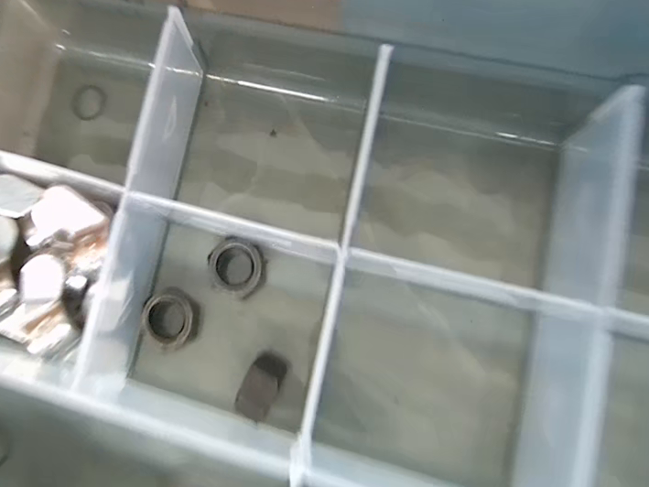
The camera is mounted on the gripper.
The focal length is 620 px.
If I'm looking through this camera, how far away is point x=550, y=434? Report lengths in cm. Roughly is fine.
21 centimeters.

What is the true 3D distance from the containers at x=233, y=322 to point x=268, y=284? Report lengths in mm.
20 millimeters.

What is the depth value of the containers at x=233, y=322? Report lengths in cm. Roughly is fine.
25 centimeters.

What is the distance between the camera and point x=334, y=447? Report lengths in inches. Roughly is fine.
9 inches.

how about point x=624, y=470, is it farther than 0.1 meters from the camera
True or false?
True.

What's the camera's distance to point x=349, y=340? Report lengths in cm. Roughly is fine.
24 centimeters.

